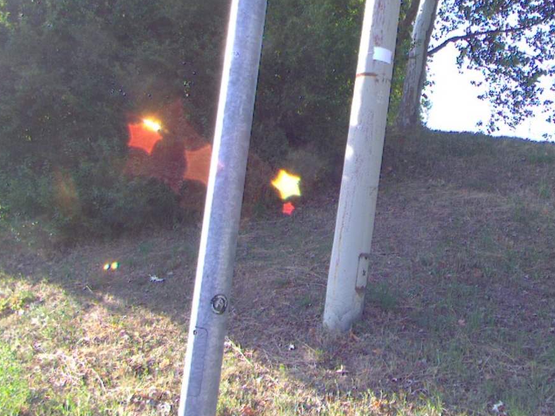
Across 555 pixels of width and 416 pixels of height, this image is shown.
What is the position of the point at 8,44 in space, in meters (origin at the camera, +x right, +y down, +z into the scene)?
(-3.57, -2.10, 9.38)

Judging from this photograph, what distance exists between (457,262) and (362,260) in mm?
1966

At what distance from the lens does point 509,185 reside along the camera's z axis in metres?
10.2

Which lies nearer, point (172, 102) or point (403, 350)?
point (403, 350)

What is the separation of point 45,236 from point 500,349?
659 centimetres

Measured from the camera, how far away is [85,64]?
9269 millimetres

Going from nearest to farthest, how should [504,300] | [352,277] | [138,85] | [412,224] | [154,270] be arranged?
[352,277] < [504,300] < [154,270] < [412,224] < [138,85]

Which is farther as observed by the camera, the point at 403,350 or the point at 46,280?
the point at 46,280

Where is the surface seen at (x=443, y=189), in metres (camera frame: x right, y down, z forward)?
(2.74, -0.31, 10.05)

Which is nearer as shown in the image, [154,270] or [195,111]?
[154,270]

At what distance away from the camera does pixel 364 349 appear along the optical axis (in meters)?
5.24

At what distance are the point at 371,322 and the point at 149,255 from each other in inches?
143

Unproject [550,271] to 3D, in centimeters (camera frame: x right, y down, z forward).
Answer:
(310, 69, 671)

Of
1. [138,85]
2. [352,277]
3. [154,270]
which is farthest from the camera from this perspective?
[138,85]

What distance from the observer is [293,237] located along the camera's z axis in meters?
8.50

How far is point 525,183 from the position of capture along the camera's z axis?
10.1 m

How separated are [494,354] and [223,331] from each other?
2516 millimetres

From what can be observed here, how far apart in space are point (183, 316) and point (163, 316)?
0.23 metres

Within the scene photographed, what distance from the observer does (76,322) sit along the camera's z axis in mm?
6711

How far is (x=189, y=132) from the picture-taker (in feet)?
31.6

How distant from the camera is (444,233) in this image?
316 inches

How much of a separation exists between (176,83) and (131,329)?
4145 millimetres

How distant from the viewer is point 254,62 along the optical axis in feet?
9.59
